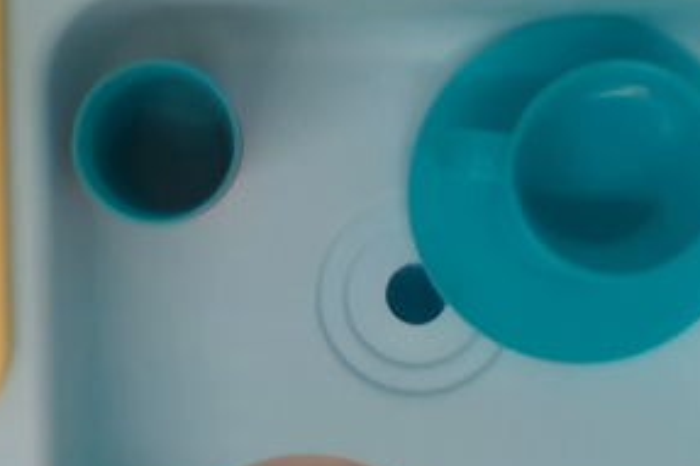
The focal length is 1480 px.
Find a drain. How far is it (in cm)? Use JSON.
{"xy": [389, 320], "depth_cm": 43.8}
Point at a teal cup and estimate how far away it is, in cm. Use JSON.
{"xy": [154, 135], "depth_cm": 42.0}
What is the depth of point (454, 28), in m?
0.430
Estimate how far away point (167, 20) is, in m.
0.423
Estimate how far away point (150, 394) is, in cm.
43.5
